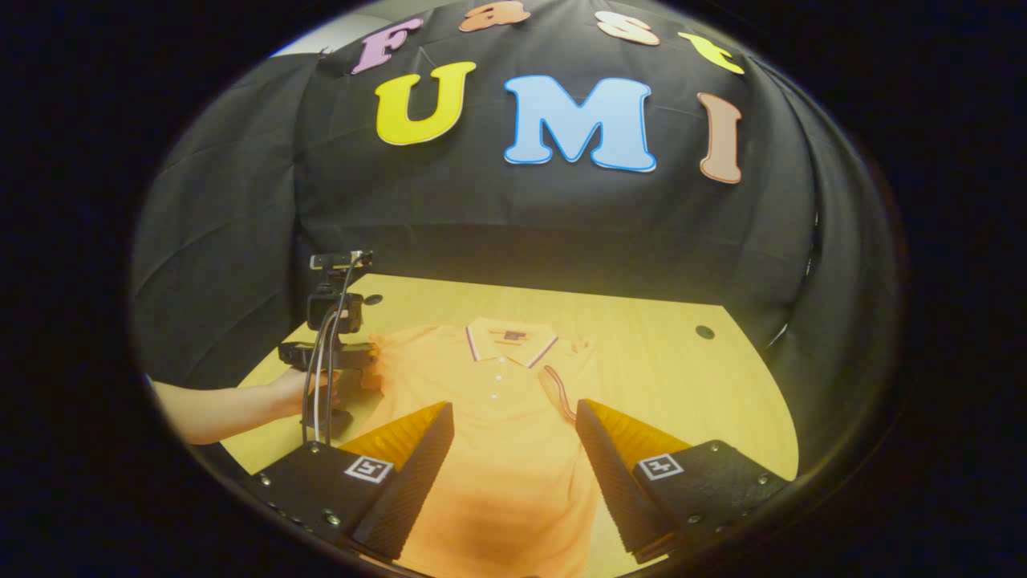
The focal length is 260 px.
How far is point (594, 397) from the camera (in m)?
0.363
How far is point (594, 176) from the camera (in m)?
0.517
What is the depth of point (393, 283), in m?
0.696
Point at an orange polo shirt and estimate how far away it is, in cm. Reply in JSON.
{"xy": [508, 422], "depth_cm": 33.1}
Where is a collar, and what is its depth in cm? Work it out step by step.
Position in the image: (533, 338)
Endpoints: (467, 337), (549, 348)
Size in pixels = √((549 - 467)² + (348 - 337)²) = 83 px
Real size ≈ 16.1 cm
Depth = focal length · real size / size in pixels = 260 · 16.1 / 83 = 50.4 cm
